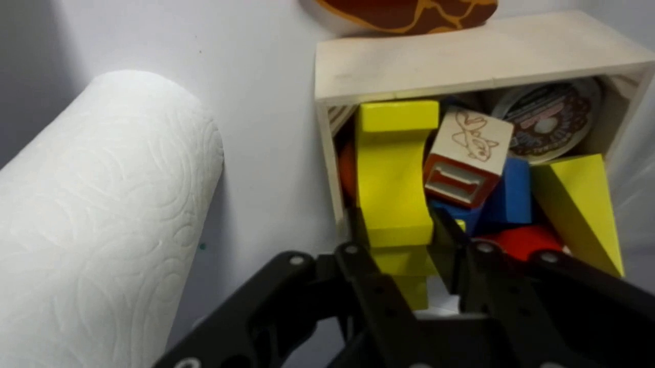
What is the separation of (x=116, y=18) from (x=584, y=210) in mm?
238

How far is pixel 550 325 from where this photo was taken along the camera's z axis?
0.273ft

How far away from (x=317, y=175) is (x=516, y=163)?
0.12 metres

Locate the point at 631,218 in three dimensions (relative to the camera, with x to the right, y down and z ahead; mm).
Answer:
(228, 24, 284)

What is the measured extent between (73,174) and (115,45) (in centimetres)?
8.5

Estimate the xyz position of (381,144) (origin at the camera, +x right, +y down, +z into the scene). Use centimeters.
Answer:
(2.2, -1.8, 16.4)

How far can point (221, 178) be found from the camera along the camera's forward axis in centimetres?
25.4

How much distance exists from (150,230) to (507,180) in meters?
0.16

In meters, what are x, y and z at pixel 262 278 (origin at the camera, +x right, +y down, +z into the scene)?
(-0.020, 0.027, 0.110)

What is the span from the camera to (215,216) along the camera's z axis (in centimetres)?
27.9

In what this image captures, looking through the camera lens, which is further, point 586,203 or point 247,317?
point 586,203

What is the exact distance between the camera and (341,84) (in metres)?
0.15

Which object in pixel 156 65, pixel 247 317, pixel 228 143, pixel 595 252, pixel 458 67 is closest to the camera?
pixel 247 317

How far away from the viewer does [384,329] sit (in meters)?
0.08

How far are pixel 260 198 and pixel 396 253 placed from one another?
123mm

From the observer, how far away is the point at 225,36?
0.19 meters

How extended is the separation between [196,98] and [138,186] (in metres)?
0.08

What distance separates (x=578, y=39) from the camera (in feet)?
0.52

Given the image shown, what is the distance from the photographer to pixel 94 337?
114mm

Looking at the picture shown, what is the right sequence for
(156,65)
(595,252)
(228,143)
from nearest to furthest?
(595,252) < (156,65) < (228,143)

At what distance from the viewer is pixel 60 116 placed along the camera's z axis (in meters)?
0.17

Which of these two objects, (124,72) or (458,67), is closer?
(458,67)

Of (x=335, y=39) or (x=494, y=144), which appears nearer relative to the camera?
(x=494, y=144)
